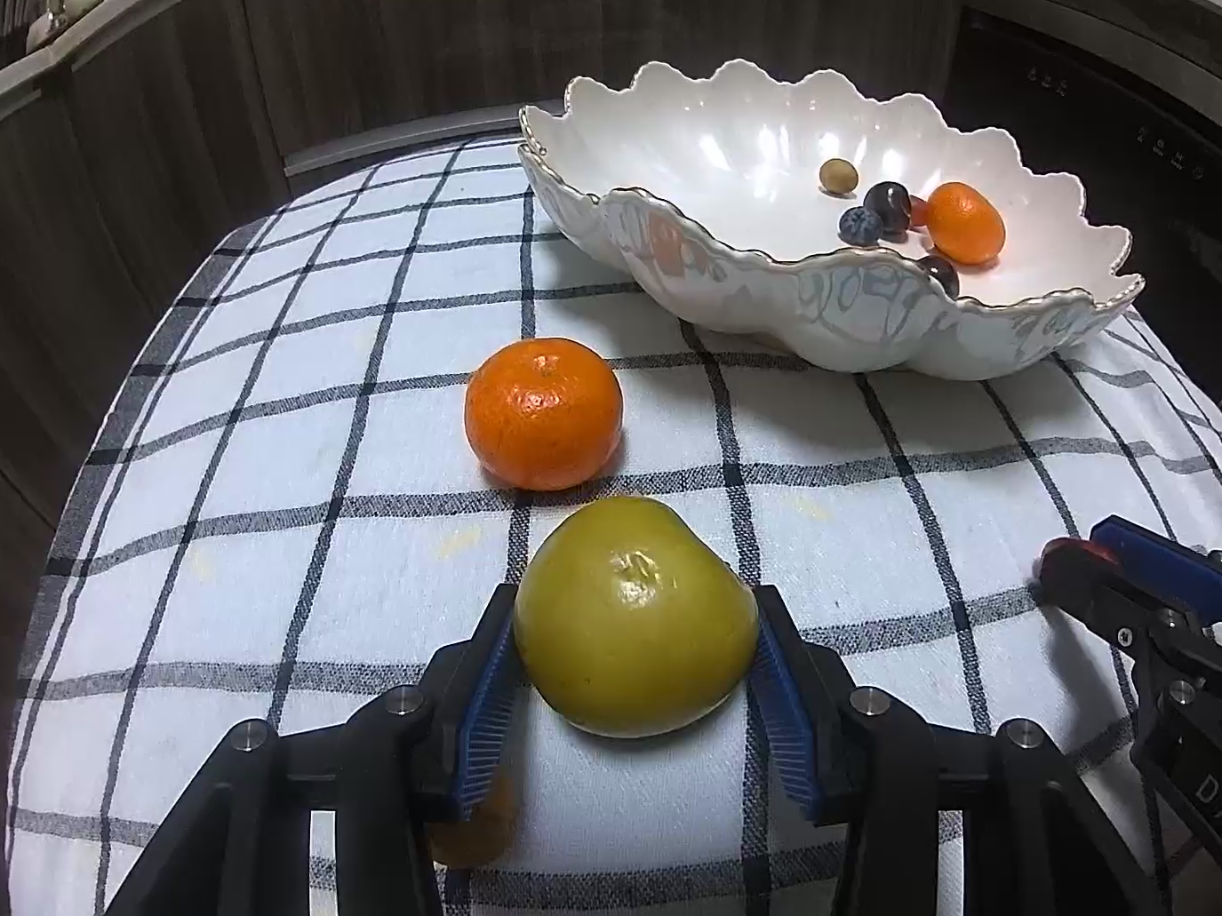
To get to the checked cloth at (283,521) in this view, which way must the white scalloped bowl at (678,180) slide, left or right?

left

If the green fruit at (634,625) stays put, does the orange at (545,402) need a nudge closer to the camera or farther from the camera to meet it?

closer

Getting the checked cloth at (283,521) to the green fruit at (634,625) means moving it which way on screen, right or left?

right

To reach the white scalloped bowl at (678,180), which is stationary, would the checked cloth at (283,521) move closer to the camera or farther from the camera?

farther

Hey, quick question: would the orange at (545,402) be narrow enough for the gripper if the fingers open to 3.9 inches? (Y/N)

Y

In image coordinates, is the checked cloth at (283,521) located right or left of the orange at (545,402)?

left

